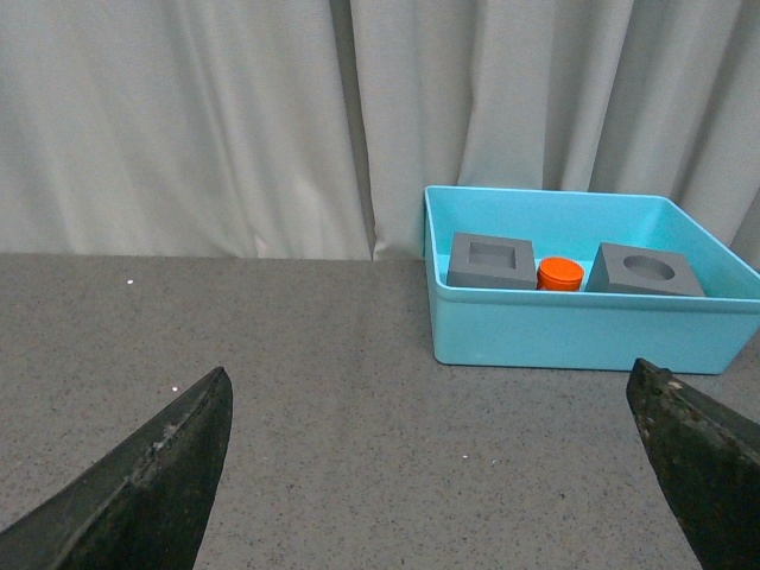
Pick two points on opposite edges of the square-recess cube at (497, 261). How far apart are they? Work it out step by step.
True size ≈ 8.9 cm
Edge pixels: (450, 259), (534, 264)
Apparent size = √((534 − 450)² + (264 − 259)²) = 84 px
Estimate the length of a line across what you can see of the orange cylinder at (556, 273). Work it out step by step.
True size ≈ 4.9 cm
Edge pixels: (537, 273), (583, 273)
Apparent size = 583 − 537 = 46 px
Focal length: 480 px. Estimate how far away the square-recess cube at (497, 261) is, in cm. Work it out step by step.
Distance from the camera = focal length × true size ÷ apparent size = 480 × 8.9 ÷ 84 = 50.9 cm
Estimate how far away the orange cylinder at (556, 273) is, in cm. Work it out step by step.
Distance from the camera = focal length × true size ÷ apparent size = 480 × 4.9 ÷ 46 = 51.1 cm
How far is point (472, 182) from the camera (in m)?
0.62
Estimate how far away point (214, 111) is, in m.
0.55
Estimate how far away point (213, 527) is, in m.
0.34
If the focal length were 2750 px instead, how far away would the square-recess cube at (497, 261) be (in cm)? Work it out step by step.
Distance from the camera = focal length × true size ÷ apparent size = 2750 × 8.9 ÷ 84 = 291.4 cm
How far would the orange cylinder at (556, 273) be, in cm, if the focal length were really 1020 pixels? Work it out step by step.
Distance from the camera = focal length × true size ÷ apparent size = 1020 × 4.9 ÷ 46 = 108.7 cm
